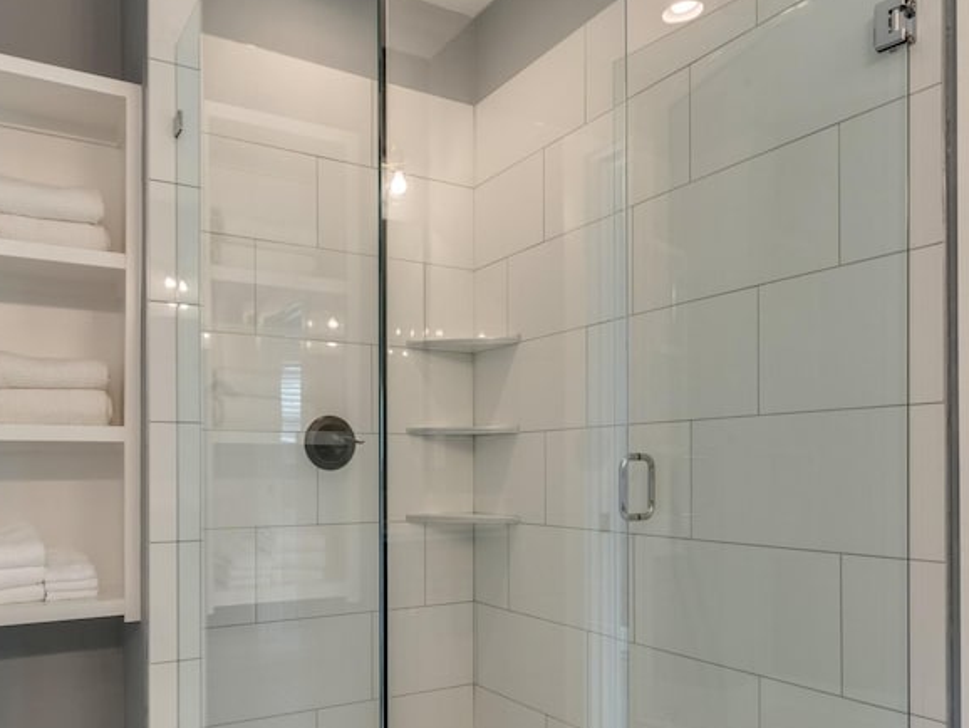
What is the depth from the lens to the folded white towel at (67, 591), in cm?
181.4
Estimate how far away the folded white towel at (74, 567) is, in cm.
183.0
